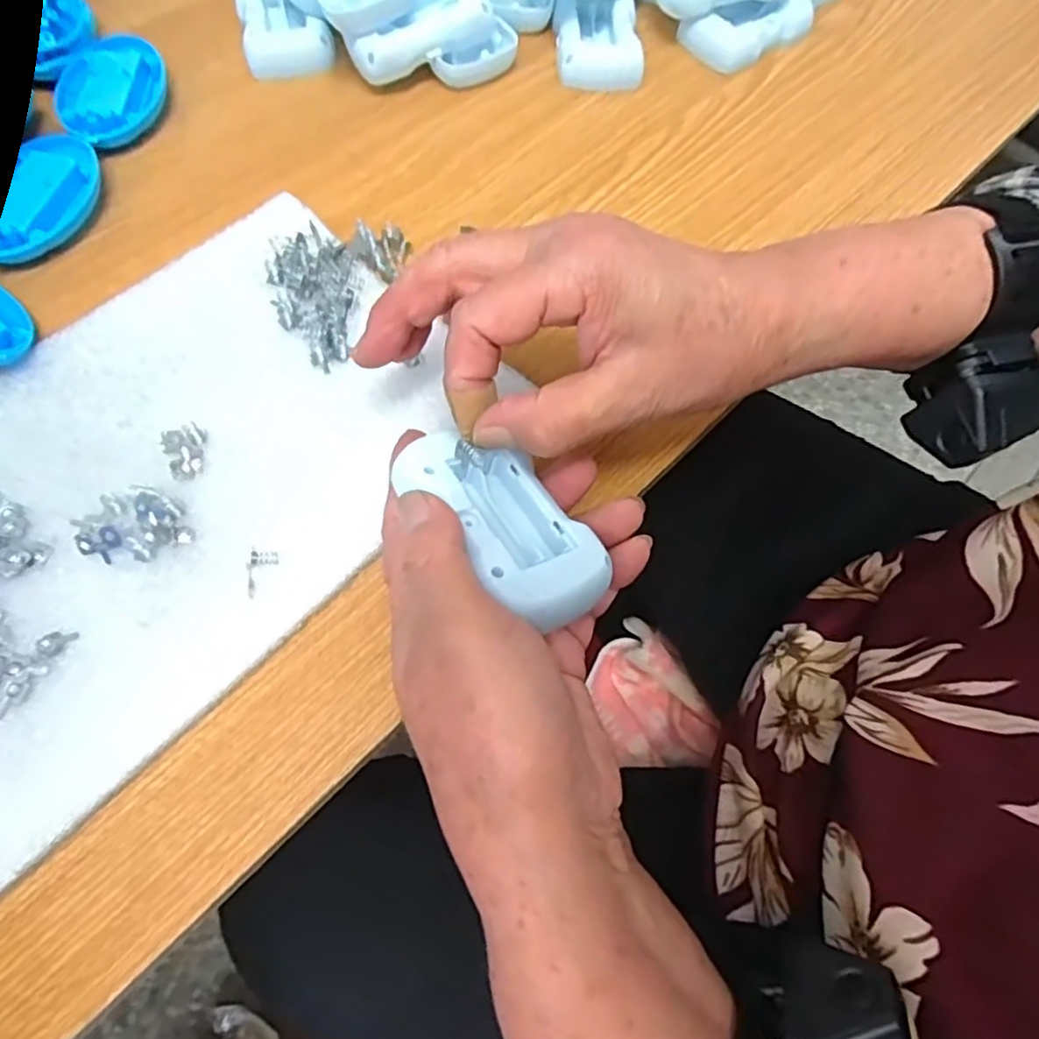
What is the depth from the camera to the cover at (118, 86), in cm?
36.9
